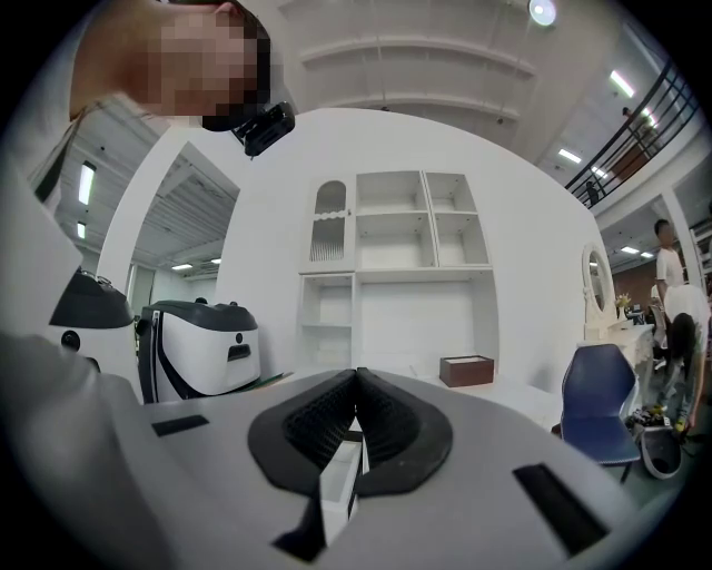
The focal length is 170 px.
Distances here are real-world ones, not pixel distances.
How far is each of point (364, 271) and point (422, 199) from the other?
0.56m

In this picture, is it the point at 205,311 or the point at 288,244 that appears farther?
the point at 288,244

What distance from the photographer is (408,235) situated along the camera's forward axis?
3.383ft

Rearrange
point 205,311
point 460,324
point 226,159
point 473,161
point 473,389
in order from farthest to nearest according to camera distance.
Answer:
point 226,159 > point 473,161 > point 460,324 > point 205,311 > point 473,389

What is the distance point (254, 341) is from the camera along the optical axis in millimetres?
826

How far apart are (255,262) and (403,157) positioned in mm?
1452

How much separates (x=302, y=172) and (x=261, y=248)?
2.547 feet

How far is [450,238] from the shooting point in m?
0.98

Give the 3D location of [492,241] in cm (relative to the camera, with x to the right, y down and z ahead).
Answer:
(89.5, -29.8, 91.6)

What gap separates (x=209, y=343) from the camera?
0.54m

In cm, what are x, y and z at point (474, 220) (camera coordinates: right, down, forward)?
(65.3, -36.2, 78.9)

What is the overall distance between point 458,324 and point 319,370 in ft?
2.67

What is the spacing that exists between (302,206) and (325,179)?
0.36 metres

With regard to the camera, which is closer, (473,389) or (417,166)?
(473,389)

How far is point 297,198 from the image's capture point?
122.6cm

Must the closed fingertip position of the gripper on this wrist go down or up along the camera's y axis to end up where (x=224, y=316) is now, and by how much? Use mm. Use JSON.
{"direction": "down", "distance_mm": 88}

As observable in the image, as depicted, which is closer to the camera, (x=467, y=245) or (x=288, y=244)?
(x=467, y=245)

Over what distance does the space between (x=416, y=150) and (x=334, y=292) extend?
4.456 feet

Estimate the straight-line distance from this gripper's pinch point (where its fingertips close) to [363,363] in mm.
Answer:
907

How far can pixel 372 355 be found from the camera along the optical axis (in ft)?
3.03

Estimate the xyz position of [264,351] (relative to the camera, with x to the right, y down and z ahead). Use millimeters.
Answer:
(-633, 446, 1025)

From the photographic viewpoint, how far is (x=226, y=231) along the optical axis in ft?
8.41

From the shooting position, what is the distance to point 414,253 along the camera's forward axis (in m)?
1.00

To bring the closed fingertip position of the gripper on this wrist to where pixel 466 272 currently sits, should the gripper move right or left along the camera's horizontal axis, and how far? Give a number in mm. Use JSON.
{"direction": "right", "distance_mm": 552}

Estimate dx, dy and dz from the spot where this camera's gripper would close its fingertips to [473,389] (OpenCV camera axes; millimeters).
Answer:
(437, 328, 384)

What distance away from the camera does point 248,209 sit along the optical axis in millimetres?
1323

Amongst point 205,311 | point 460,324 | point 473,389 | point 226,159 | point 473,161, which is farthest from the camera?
point 226,159
